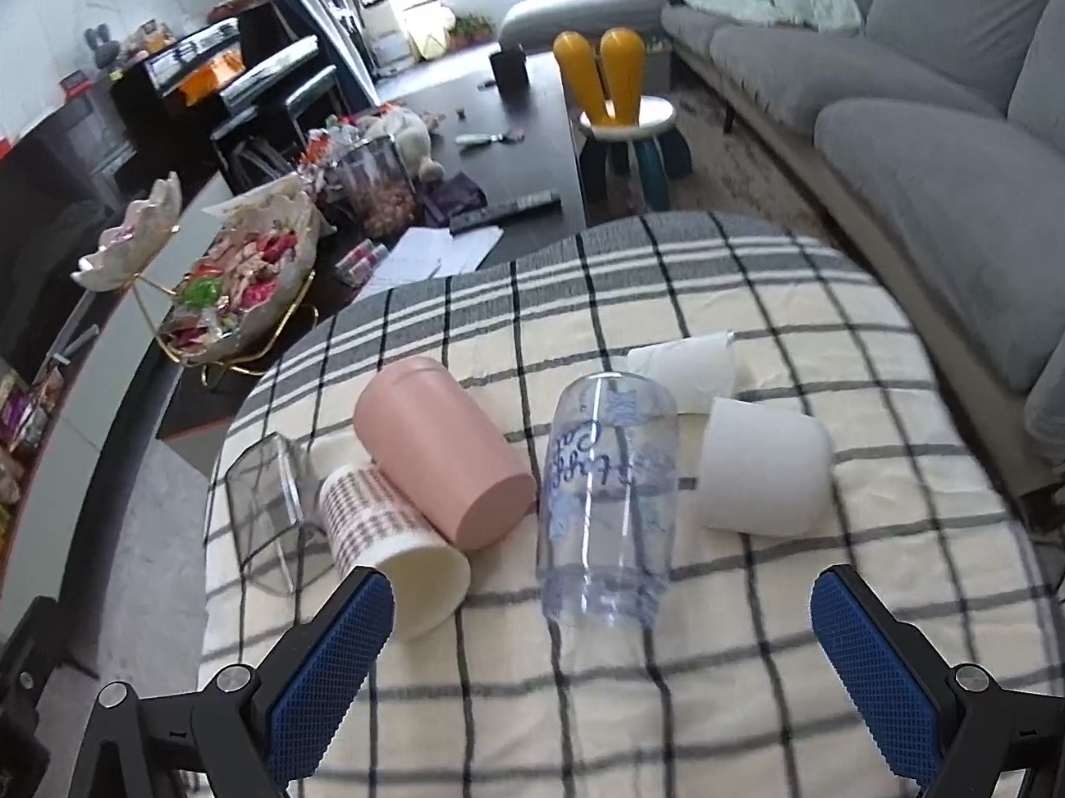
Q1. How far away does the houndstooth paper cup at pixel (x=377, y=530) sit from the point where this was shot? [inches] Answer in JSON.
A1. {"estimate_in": 9.1}

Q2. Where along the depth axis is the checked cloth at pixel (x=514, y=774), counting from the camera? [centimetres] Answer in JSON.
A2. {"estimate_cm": 21.1}

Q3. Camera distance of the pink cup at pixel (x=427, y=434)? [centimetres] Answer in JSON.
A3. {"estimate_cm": 26.2}

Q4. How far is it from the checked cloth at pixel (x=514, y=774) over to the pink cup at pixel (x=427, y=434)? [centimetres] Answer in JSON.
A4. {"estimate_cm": 18.7}

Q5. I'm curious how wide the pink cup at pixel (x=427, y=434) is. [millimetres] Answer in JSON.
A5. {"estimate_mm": 63}

